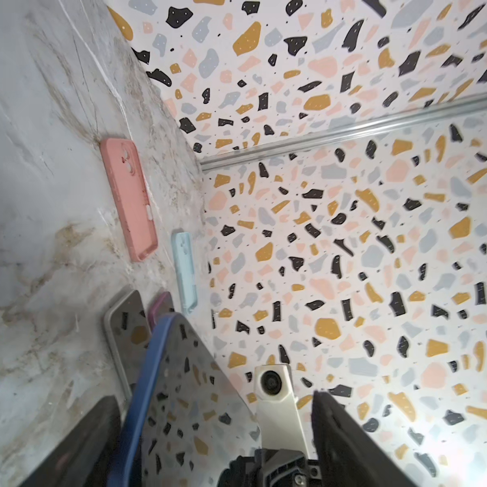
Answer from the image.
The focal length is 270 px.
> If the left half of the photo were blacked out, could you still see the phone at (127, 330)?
no
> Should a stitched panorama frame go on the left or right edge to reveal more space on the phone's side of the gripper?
left
